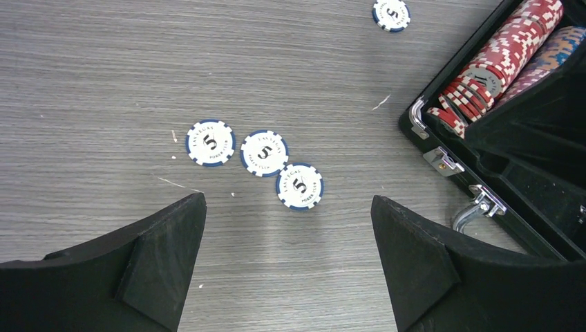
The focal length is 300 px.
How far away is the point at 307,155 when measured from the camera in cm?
25.8

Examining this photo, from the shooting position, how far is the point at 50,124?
0.230 m

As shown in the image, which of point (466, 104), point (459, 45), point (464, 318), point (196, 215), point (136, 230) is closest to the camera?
point (464, 318)

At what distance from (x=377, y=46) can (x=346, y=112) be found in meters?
0.079

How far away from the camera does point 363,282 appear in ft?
0.797

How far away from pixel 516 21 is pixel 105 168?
37.7cm

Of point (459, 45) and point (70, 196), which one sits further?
point (459, 45)

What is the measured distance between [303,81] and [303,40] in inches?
1.65

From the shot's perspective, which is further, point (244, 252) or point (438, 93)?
point (438, 93)

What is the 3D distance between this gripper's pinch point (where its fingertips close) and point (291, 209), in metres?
0.098

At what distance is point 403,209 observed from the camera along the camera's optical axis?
124mm

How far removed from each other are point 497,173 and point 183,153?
0.253 metres

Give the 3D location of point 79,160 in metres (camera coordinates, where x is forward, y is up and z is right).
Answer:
(0.228, 0.005, -0.164)

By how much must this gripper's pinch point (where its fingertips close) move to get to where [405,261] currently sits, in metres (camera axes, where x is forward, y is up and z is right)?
(-0.042, -0.016, 0.044)

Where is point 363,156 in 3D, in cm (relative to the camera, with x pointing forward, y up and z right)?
(26.6, 0.9, 6.3)

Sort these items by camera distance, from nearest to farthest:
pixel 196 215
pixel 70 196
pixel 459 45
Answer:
pixel 196 215
pixel 70 196
pixel 459 45

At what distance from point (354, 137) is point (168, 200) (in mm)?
164

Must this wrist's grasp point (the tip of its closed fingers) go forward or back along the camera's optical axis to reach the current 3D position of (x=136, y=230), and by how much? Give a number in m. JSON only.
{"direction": "back", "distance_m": 0.051}

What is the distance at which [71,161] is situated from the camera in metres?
0.227

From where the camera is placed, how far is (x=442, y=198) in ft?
0.884

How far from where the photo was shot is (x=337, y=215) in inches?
9.88

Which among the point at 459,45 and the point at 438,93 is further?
the point at 459,45

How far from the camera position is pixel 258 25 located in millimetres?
276

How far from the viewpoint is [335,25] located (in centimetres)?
28.9

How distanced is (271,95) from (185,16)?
106 mm

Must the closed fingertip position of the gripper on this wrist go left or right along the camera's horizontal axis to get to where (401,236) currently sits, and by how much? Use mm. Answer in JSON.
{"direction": "right", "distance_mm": 43}

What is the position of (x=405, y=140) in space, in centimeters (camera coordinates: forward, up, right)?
(27.6, 2.4, 10.4)
